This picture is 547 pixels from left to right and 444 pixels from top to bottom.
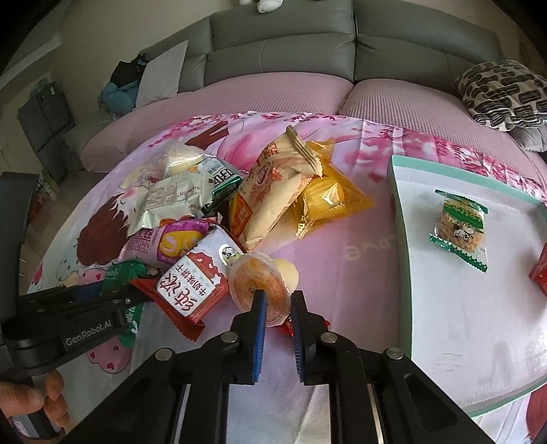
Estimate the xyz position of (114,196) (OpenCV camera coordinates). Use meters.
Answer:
(-0.255, -0.048, 0.277)

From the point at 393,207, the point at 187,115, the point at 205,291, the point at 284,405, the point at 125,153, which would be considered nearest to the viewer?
the point at 284,405

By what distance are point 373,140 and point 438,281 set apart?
0.722ft

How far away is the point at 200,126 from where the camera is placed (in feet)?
1.319

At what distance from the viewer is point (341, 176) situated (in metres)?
0.178

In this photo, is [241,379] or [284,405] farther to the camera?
[284,405]

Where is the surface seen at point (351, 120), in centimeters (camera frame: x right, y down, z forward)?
(13.5, -18.0, 33.0)

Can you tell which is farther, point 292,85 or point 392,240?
point 292,85

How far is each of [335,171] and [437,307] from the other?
141mm

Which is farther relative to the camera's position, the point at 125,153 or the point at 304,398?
the point at 125,153

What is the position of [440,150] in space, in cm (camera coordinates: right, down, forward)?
(25.2, -11.7, 24.1)

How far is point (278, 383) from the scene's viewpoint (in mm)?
106

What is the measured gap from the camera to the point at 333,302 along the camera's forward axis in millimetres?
137

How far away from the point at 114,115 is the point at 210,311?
1.664 meters

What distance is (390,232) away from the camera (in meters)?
0.167

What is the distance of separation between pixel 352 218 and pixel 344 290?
0.070m

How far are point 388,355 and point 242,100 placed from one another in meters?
0.622

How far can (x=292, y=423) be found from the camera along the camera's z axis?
0.085 m

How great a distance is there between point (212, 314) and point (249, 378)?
94 mm

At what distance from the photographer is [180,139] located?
0.370 m

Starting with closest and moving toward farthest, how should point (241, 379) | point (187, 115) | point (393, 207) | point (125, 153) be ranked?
point (241, 379) → point (393, 207) → point (187, 115) → point (125, 153)

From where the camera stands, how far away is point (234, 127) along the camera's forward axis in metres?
0.345

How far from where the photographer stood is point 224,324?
13.9cm
